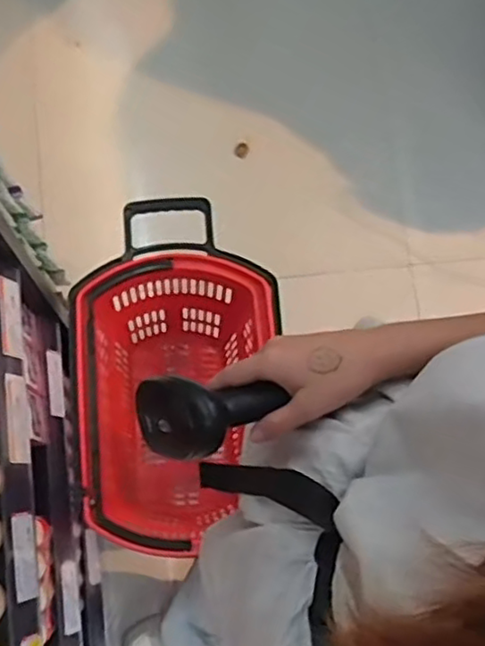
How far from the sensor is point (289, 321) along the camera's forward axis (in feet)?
4.88

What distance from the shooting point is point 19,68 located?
59.50 inches

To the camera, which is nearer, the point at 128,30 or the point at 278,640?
the point at 278,640

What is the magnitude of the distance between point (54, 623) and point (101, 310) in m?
0.60

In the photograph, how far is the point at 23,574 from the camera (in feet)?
2.19

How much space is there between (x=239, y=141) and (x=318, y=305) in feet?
1.34

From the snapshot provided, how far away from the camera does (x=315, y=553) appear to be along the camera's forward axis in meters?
0.42

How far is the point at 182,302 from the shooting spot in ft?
3.92

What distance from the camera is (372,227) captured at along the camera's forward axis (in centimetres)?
146.0

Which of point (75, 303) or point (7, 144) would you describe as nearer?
point (75, 303)

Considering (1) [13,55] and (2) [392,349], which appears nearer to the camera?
(2) [392,349]

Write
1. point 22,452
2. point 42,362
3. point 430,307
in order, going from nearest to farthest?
1. point 22,452
2. point 42,362
3. point 430,307

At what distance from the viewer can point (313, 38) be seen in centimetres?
179.3

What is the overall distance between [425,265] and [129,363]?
0.66 metres

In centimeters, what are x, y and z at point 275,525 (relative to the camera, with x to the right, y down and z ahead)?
(2.1, 13.8, 43.6)

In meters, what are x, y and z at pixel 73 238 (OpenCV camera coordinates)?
(-0.457, -0.221, 1.729)

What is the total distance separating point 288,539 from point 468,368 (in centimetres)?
16.1

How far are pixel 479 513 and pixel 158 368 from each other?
1096 mm

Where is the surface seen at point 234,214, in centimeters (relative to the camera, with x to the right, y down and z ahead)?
(-2.5, -23.3, 146.7)

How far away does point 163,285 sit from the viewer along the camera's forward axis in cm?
114.6

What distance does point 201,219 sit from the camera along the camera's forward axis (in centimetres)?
109.1

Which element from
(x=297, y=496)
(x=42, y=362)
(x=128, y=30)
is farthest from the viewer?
(x=128, y=30)

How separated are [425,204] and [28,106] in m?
1.01
